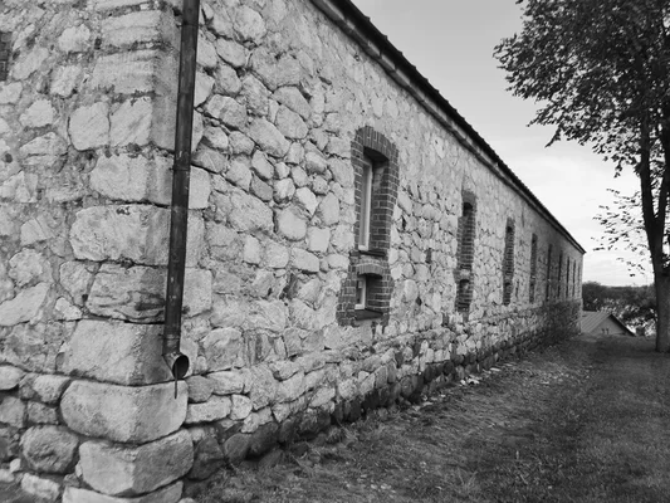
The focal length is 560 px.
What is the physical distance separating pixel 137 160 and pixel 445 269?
5.56 m

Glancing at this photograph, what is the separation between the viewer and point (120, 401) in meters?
2.99

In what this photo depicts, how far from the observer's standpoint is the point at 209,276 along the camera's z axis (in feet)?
11.5

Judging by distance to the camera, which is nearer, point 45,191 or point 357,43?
point 45,191

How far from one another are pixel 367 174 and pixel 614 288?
186ft

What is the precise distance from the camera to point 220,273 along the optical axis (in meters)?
3.62

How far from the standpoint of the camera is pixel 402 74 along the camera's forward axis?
20.5 ft

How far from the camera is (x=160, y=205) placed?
3.13 meters

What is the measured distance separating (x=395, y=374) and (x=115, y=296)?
3.90m

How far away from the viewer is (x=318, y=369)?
475cm

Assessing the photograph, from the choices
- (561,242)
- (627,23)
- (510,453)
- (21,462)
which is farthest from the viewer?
(561,242)

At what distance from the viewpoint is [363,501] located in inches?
150

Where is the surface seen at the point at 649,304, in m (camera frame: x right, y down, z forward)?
(20.24, 3.44, 36.24)

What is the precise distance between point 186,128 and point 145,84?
1.04 ft

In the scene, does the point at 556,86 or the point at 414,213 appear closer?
the point at 414,213

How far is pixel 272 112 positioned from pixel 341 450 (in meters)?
2.82

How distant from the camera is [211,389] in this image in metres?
3.54

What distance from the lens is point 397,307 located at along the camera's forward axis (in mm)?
6372

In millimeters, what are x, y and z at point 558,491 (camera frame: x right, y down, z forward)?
(1688, 1806, 4244)

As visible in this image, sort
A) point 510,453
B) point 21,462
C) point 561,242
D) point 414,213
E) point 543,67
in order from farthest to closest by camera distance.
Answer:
point 561,242, point 543,67, point 414,213, point 510,453, point 21,462

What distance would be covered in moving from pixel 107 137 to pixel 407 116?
4.16m

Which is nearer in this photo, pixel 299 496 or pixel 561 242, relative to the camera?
pixel 299 496

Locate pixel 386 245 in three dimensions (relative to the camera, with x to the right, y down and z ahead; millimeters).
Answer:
(547, -60, 5973)
